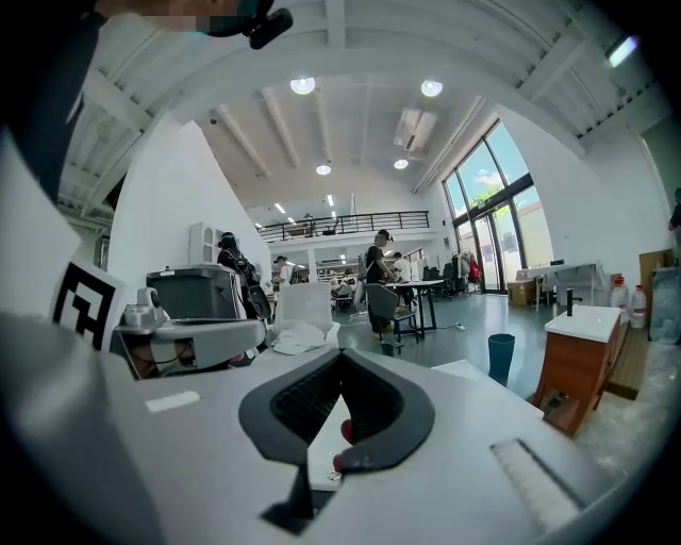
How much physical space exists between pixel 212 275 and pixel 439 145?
6.268m

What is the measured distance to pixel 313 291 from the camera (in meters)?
1.210

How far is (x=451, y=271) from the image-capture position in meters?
4.387

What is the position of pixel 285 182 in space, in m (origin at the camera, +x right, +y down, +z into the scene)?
(-2.394, -3.742, 6.123)

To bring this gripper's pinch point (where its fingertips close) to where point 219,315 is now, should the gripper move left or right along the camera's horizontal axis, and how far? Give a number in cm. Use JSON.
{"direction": "left", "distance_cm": 80.4}

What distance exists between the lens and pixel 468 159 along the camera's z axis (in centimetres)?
349.5

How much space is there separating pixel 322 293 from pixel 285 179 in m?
6.755

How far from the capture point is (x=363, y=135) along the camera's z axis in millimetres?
4527

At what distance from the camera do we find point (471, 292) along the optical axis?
4100 millimetres

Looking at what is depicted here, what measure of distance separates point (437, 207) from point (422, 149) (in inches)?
84.09

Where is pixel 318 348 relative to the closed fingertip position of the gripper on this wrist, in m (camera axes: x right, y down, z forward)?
(-0.140, 0.435, 0.837)

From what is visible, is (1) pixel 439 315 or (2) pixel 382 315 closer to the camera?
(2) pixel 382 315

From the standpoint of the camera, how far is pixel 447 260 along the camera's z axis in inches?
202.29

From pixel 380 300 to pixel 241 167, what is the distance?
7672 millimetres

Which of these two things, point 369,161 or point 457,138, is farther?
point 369,161

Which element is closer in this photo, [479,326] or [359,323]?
[479,326]

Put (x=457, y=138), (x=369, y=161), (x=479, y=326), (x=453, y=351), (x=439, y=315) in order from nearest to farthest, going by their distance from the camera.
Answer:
(x=453, y=351) < (x=479, y=326) < (x=439, y=315) < (x=457, y=138) < (x=369, y=161)

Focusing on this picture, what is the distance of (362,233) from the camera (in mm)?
6169

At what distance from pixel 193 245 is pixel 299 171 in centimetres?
575.0

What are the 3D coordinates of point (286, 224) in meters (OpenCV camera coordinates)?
(-2.320, -1.955, 6.399)

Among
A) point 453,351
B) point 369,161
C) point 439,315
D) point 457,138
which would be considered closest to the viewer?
point 453,351

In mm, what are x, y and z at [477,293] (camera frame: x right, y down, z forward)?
(4071, 681, 3993)

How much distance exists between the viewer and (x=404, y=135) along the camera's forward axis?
3.633 m

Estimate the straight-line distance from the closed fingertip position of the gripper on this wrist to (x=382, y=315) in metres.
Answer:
1.749

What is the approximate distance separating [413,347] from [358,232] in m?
5.117

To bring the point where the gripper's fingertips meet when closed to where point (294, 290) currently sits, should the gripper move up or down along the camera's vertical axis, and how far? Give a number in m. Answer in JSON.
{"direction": "down", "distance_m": 0.101}

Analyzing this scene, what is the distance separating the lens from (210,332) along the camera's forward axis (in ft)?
0.325
